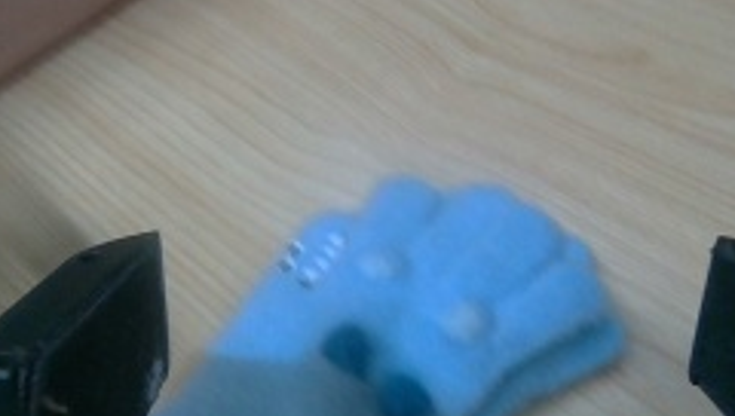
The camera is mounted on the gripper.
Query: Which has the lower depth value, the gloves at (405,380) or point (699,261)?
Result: the gloves at (405,380)
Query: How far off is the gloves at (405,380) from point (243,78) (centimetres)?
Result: Roughly 15.1 cm.
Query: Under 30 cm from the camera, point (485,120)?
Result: yep
